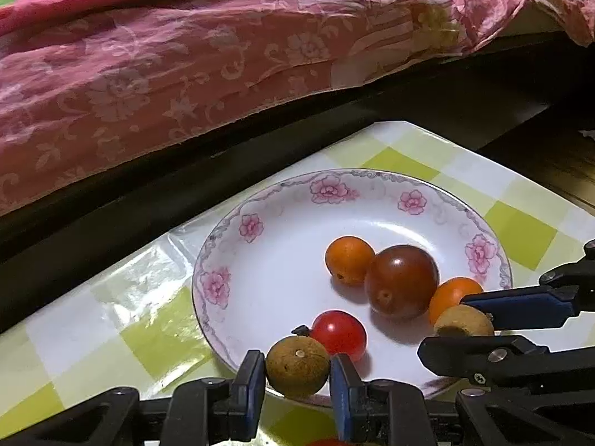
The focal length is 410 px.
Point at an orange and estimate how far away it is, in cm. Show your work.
Pixel: (348, 256)
Edges: (338, 280), (356, 237)
Span in pixels = √((356 - 338)² + (280 - 237)²) = 47 px
Actual span ≈ 2.7 cm
Distance from the camera = focal length × actual span / span in pixels = 410 × 2.7 / 47 = 23.6 cm
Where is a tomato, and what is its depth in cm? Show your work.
Pixel: (338, 331)
Edges: (314, 321), (366, 347)
Span in pixels = √((366 - 314)² + (347 - 321)²) = 58 px
Actual span ≈ 3.0 cm
Distance from the camera = focal length × actual span / span in pixels = 410 × 3.0 / 58 = 21.2 cm
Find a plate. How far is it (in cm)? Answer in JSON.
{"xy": [261, 279], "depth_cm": 26.0}
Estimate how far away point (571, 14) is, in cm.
61.0
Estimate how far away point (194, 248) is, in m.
0.286
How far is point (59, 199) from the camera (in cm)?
25.3
